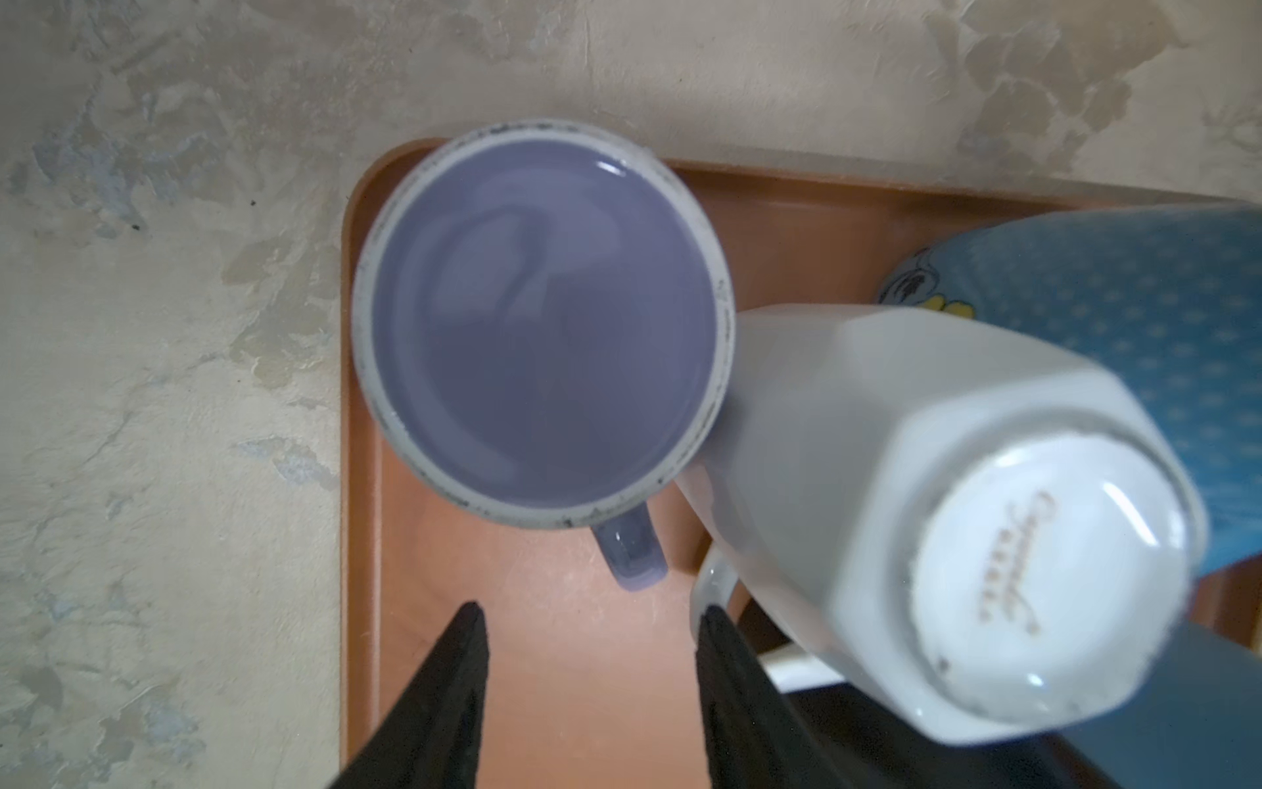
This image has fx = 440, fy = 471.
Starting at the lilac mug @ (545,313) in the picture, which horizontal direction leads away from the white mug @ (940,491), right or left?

left

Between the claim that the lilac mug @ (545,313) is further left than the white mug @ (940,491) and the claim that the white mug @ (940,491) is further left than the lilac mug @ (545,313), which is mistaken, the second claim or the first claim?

the second claim

